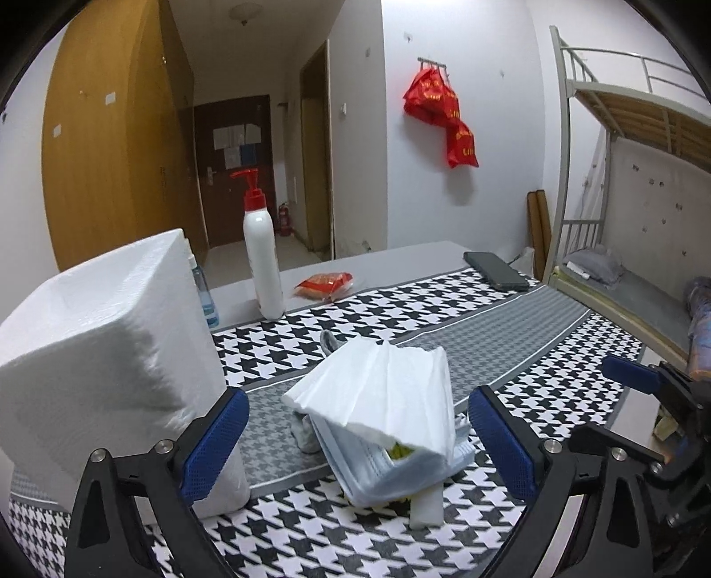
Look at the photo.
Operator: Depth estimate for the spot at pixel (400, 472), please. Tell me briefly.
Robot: It's about 122 mm away.
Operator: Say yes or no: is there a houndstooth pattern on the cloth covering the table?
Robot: Yes, there is.
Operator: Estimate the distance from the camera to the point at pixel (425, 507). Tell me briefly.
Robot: 142 mm or so.
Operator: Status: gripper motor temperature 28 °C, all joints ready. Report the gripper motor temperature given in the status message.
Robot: 28 °C
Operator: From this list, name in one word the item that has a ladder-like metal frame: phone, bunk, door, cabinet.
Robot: Bunk
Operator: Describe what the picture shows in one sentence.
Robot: A black gripper with blue pads is in front of a pile of face masks on a patterned tablecloth, with a bottle, a red packet and a large white object nearby in a dorm-like room.
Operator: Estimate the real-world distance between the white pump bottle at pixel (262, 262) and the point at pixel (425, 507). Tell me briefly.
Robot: Around 307 mm, point to point.
